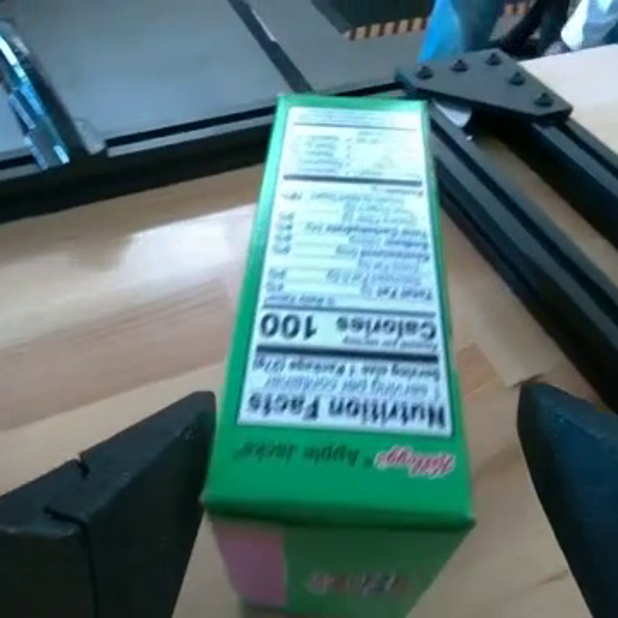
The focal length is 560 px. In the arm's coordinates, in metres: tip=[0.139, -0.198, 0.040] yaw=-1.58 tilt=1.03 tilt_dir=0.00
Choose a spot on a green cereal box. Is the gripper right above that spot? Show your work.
Green cereal box: pixel (347, 369)
Spot straight below the gripper: (372, 405)
Error right in the image ≈ -0.005 m
Error up in the image ≈ -0.001 m
Image right, in the arm's axes = (cos(yaw), sin(yaw)) = (cos(-1.58), sin(-1.58)) = (-0.009, -1.000)
Image up, in the arm's axes = (-sin(yaw), cos(yaw)) = (1.000, -0.009)
Move = error right × image right + error up × image up = -0.005 × (-0.009, -1.000) + (-0.001) × (1.000, -0.009) = (-0.001, 0.005) m
New position = tip + move = (0.139, -0.198) + (-0.001, 0.005) = (0.138, -0.193) m
Distance to move = √((-0.001)² + 0.005²) = 0.005 m
Lined up (within 0.02 m)? 0.005 < 0.02, so yes
